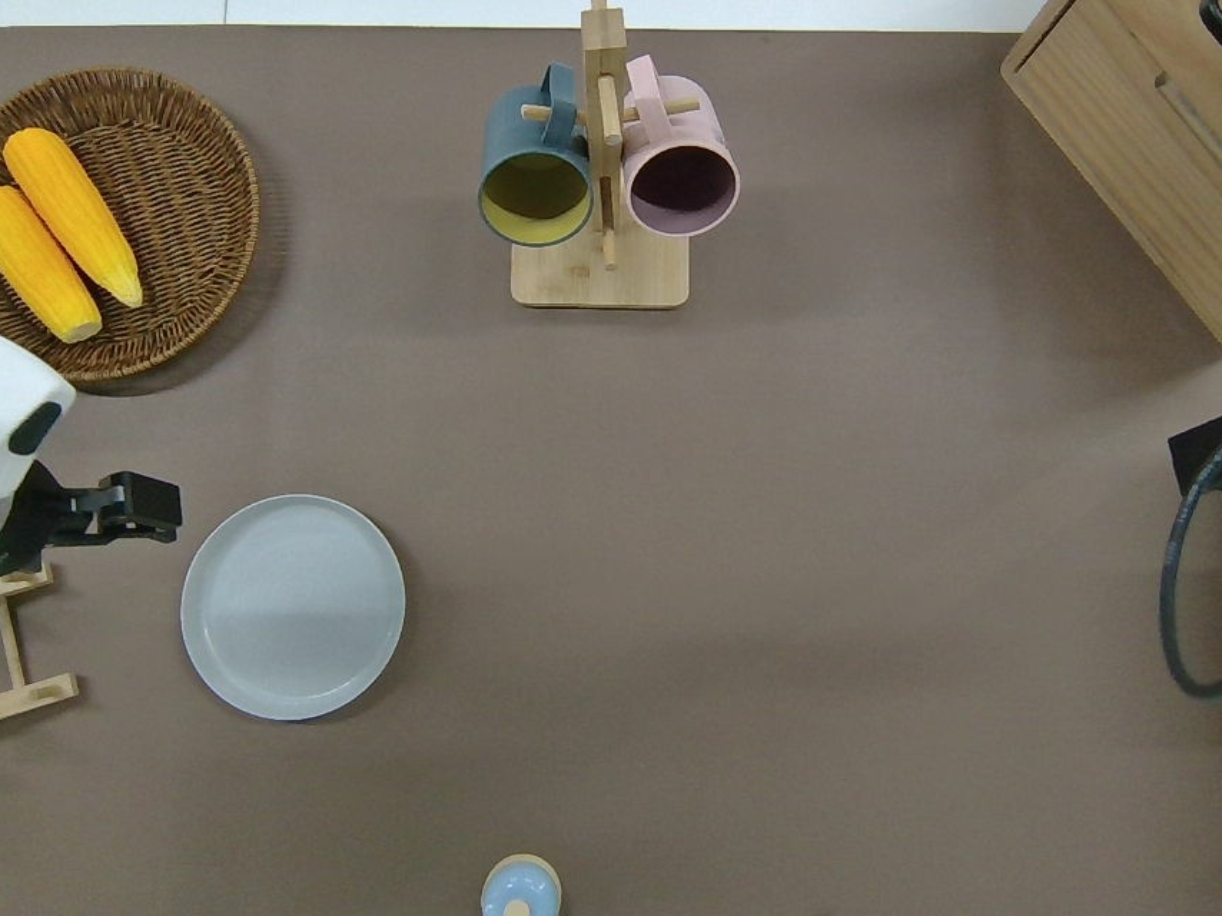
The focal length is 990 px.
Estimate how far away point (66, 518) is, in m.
0.574
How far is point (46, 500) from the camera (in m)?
0.552
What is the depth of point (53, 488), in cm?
56.3
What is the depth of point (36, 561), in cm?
67.0
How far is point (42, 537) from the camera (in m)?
0.552
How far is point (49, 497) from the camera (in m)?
0.556
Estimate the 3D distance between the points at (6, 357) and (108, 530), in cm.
14.4
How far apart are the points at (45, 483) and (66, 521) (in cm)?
3.1
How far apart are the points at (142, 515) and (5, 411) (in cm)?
12.0
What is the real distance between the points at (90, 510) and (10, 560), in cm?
5.2
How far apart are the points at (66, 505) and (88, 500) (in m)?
0.013
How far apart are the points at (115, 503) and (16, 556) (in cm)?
5.7
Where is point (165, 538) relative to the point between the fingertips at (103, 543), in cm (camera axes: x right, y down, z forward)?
4.8, -0.5, -1.3
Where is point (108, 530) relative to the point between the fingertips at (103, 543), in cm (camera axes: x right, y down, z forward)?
3.8, -1.7, -6.6
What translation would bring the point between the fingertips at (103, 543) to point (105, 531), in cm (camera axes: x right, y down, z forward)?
3.7, -1.7, -6.7
